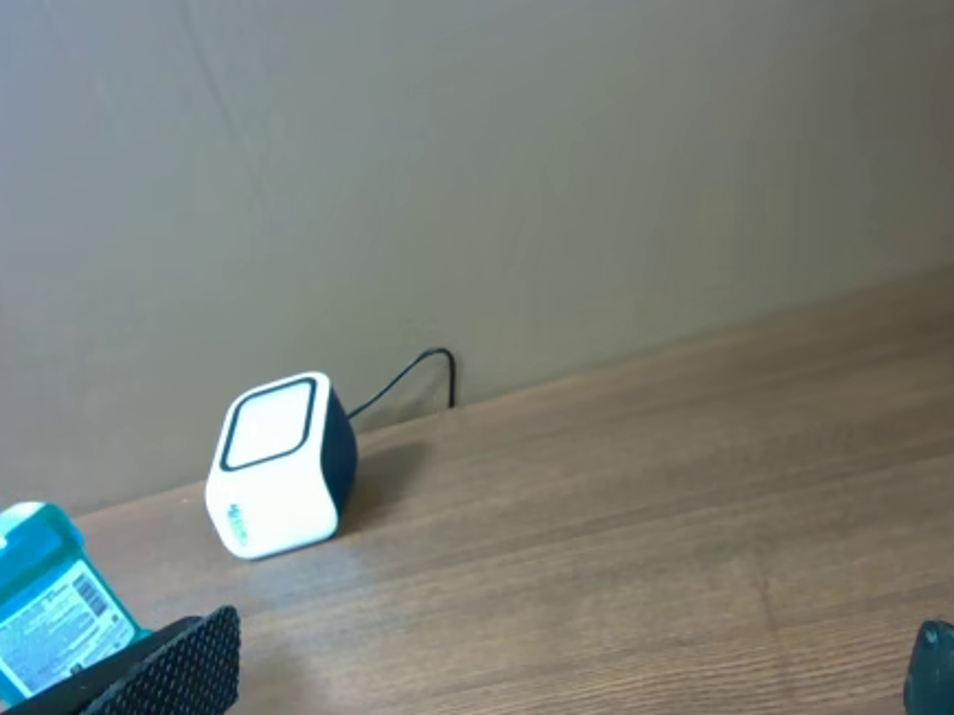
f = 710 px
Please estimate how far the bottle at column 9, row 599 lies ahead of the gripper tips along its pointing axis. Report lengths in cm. 19.8 centimeters
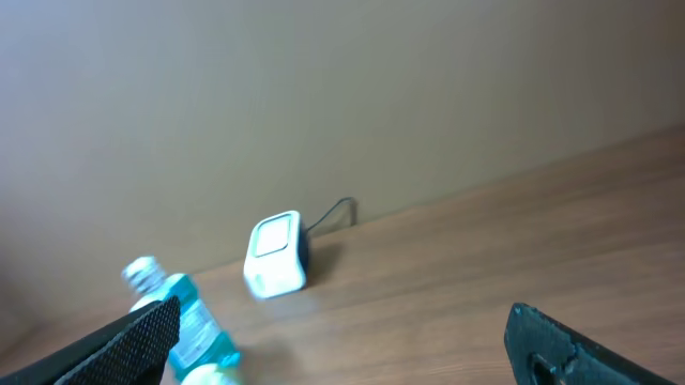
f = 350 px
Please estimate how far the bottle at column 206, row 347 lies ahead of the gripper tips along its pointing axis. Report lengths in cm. 23.0 centimeters
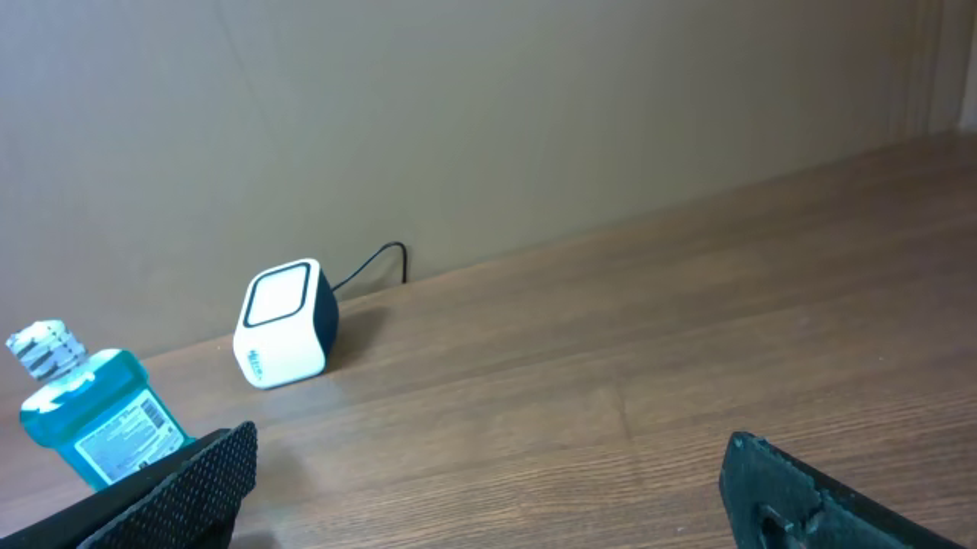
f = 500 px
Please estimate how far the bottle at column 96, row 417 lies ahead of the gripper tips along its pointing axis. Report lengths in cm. 19.8 centimeters
